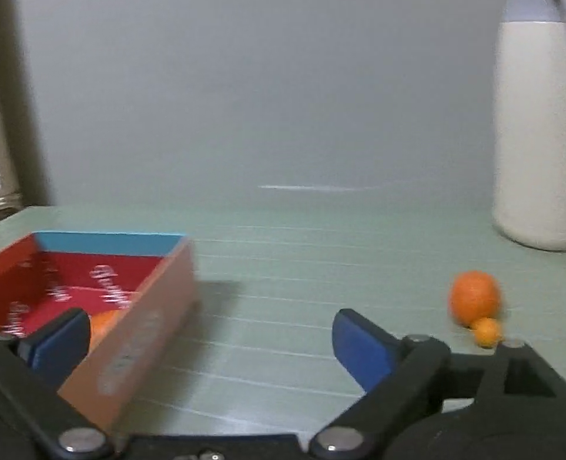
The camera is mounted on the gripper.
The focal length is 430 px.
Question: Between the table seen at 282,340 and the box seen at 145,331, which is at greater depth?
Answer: The table

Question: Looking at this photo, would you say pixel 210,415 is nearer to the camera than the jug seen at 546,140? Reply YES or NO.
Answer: YES

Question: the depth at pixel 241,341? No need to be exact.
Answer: 12 inches

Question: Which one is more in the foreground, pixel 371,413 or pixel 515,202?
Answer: Pixel 371,413

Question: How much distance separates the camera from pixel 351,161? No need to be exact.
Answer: 22 inches

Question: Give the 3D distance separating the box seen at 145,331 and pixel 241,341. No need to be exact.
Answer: 3 inches

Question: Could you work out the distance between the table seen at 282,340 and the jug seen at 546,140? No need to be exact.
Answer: 11 inches

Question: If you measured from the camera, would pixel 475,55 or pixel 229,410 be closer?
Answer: Pixel 229,410

